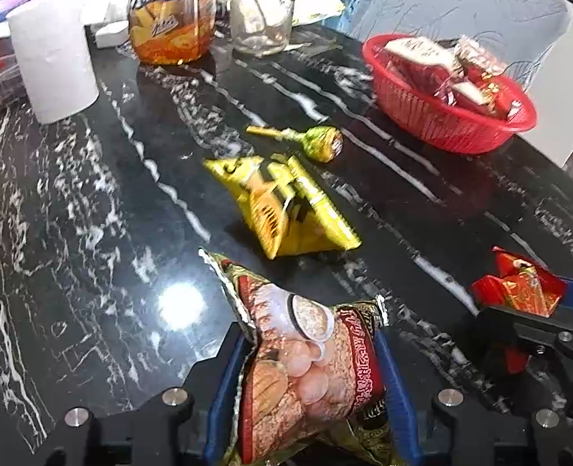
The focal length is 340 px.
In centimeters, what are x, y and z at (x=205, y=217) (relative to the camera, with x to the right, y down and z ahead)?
(-5.1, -1.0, 20.9)

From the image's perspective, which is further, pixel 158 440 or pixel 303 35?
pixel 303 35

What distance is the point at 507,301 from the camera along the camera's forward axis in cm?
13.5

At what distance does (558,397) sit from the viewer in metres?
0.14

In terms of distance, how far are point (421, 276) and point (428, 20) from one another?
1.958 ft

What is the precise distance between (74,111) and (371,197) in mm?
299

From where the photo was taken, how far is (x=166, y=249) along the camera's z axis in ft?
0.63

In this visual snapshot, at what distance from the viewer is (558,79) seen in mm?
1022

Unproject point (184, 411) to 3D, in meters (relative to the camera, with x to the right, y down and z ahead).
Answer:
(-0.025, 0.042, 0.070)

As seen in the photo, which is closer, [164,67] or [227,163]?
[227,163]

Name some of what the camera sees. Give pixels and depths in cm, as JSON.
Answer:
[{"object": "black marble table", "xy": [63, 258], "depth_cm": 18.4}, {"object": "iced-tea bottle", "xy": [170, 4], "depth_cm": 28.4}, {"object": "yellow snack bag", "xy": [284, 202], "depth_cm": 16.3}, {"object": "gold-wrapped lollipop", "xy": [317, 142], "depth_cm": 23.2}, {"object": "red plastic basket", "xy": [444, 114], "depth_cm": 22.7}, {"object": "paper roll", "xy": [52, 64], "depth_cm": 23.2}]

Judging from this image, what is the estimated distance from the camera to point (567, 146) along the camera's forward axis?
1155 mm

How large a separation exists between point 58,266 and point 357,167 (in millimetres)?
222

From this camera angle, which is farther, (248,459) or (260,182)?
(260,182)

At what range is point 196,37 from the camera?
0.32 metres

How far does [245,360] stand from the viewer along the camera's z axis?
8.9 centimetres

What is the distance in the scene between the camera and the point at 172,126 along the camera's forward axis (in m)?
0.27

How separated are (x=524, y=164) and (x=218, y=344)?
0.33 m
